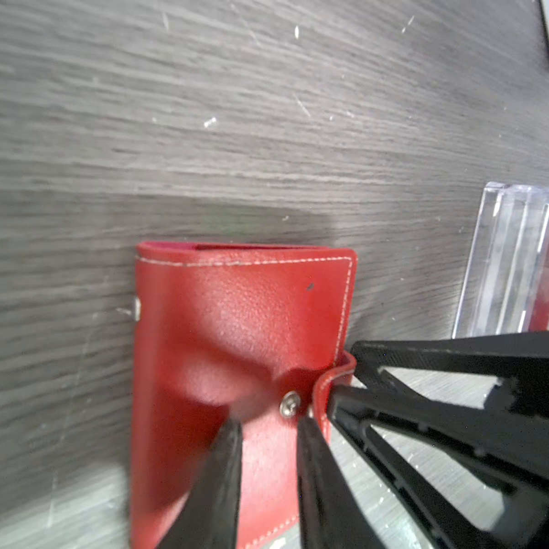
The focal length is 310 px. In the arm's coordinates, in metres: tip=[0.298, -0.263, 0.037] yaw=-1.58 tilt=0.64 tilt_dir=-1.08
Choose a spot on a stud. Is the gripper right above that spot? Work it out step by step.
Stud: pixel (289, 405)
Spot straight below the gripper: (255, 437)
Gap right in the image ≈ 0.013 m
Gap up in the image ≈ 0.006 m
Image right, in the arm's axes = (cos(yaw), sin(yaw)) = (cos(-1.58), sin(-1.58)) = (-0.009, -1.000)
Image up, in the arm's axes = (-sin(yaw), cos(yaw)) = (1.000, -0.009)
Move = gap right × image right + gap up × image up = 0.013 × (-0.009, -1.000) + 0.006 × (1.000, -0.009) = (0.006, -0.013) m
Goal = tip + move = (0.298, -0.263) + (0.006, -0.013) = (0.304, -0.276) m
Length of the move = √(0.006² + (-0.013)²) = 0.014 m
Lined up (within 0.02 m)? 0.014 < 0.02, so yes
